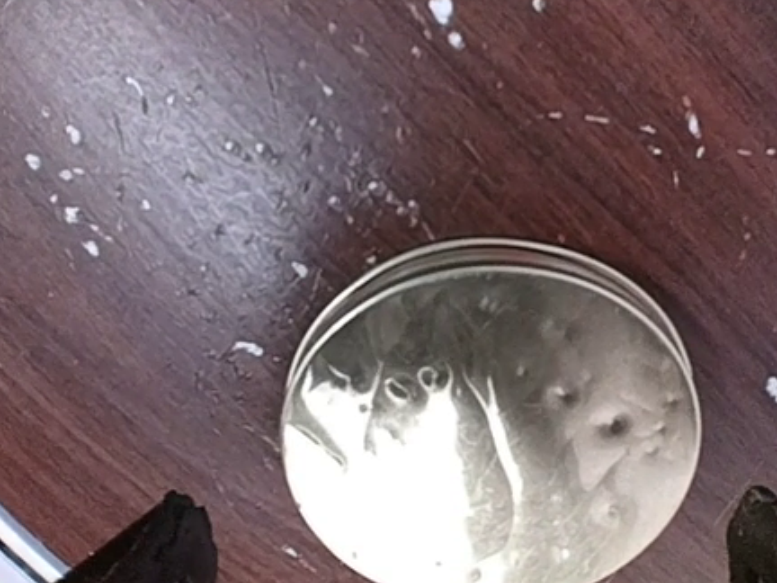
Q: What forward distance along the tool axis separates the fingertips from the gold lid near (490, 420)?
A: 19 mm
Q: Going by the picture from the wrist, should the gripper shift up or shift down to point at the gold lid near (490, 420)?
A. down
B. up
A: B
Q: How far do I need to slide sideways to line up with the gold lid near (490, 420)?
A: right by 4 mm
